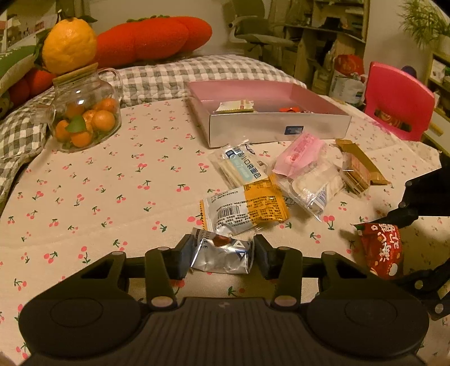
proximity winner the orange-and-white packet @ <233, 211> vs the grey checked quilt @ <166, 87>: the orange-and-white packet
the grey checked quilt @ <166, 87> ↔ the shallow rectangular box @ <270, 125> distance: 27.1 centimetres
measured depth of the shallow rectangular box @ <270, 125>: 26.9 centimetres
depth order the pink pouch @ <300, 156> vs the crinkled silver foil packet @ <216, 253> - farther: the pink pouch
